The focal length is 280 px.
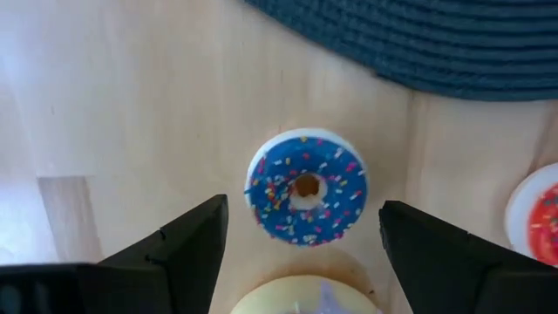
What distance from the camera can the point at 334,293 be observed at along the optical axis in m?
0.121

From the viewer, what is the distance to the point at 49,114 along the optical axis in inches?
4.59

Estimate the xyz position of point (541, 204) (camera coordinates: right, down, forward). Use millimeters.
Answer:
(103, 18, 110)

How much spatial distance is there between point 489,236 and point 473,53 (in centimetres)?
8.5

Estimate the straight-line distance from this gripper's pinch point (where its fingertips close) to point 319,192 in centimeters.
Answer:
0.9

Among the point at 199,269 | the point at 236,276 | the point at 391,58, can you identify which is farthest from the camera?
the point at 236,276

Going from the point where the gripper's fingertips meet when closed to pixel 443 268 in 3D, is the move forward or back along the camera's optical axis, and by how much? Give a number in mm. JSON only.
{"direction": "back", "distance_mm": 38}

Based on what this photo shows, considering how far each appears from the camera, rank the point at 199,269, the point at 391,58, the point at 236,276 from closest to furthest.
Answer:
the point at 199,269 → the point at 391,58 → the point at 236,276

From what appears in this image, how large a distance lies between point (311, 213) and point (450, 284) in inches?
2.05

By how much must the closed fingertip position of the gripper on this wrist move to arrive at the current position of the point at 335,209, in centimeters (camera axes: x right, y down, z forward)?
(1.0, 0.0, -0.2)

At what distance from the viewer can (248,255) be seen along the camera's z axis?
13.6 cm

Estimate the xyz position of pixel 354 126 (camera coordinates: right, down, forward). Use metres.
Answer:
(0.030, -0.014, 0.118)

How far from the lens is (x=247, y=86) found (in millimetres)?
113

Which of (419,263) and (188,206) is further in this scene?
(188,206)

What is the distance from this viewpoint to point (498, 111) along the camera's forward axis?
0.378 feet

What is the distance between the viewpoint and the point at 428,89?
0.362 feet

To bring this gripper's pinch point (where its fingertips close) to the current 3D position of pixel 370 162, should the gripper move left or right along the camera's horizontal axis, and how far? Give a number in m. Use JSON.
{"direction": "right", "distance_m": 0.028}

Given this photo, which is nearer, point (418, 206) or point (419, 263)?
point (419, 263)

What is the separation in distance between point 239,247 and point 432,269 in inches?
3.38

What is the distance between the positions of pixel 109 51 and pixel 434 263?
0.134 meters

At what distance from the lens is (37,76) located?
112 millimetres

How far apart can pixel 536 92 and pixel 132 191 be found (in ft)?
0.569

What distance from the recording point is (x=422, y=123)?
0.384 feet

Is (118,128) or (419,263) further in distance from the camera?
(118,128)

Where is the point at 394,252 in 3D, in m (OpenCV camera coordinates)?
(0.038, 0.031, 0.094)

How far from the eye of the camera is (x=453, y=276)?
0.067 m

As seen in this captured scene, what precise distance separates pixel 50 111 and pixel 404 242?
0.145 meters
